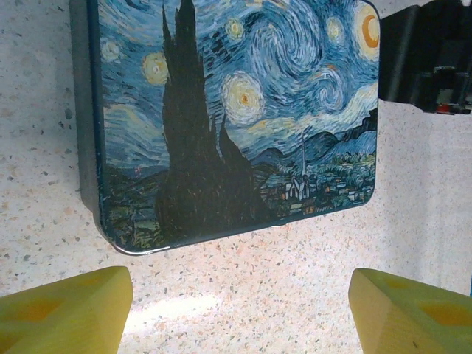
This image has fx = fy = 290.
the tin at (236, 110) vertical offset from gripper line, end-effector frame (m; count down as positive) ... -0.041
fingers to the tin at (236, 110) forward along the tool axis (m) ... 0.057
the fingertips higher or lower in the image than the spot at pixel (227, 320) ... higher
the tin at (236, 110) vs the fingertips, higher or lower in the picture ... higher
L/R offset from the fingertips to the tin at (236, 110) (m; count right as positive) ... -0.002
